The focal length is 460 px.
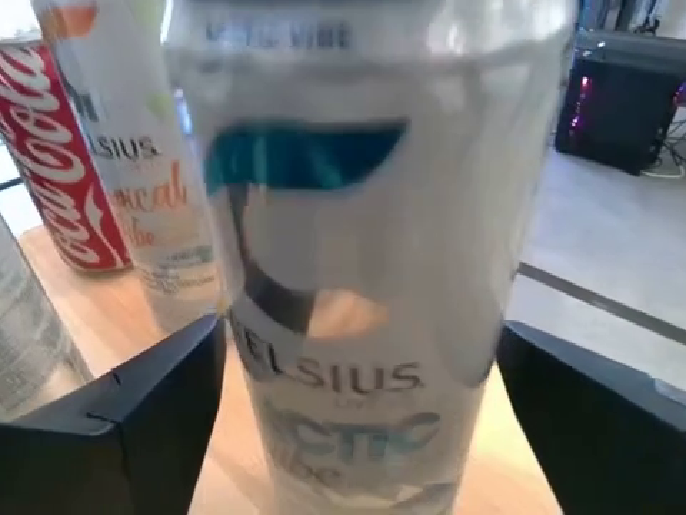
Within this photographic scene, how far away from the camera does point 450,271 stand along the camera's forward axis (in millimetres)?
70

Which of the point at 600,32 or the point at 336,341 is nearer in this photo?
the point at 336,341

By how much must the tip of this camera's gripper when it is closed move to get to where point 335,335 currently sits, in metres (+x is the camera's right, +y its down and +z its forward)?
(-0.008, -0.006, -0.034)

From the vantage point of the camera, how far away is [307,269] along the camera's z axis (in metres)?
0.069

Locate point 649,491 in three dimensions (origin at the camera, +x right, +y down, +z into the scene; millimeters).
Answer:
(43, 33, 66)

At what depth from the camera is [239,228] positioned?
0.070 meters

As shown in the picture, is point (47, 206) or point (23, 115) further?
point (47, 206)

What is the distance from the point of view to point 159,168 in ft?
0.509

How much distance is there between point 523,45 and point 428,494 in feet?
0.307

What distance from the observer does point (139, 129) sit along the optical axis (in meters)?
0.146

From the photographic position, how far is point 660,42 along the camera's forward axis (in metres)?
2.378

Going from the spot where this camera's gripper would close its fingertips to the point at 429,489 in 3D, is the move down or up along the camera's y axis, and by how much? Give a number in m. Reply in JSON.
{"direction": "down", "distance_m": 0.034}

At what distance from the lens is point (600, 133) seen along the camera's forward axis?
2547 mm

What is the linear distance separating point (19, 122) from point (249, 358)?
0.589 ft

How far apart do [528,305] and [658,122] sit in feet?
4.609

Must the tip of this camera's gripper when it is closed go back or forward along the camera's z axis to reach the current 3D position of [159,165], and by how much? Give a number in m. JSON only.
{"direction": "forward", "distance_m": 0.045}

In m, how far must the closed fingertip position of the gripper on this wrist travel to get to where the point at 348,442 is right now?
0.026

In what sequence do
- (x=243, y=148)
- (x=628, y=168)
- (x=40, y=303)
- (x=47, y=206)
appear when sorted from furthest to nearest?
(x=628, y=168), (x=47, y=206), (x=40, y=303), (x=243, y=148)

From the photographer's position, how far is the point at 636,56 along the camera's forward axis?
2378mm

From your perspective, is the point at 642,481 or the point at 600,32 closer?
the point at 642,481

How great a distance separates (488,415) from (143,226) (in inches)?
5.91

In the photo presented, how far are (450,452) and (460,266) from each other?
0.168ft

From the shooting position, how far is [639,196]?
2.259 meters

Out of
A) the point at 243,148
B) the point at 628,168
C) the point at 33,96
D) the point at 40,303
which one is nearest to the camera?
the point at 243,148

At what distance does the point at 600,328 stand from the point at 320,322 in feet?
5.798

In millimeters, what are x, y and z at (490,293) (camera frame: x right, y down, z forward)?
(25, 6, 80)

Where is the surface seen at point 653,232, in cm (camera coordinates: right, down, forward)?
(133.3, -10.7, 201.9)
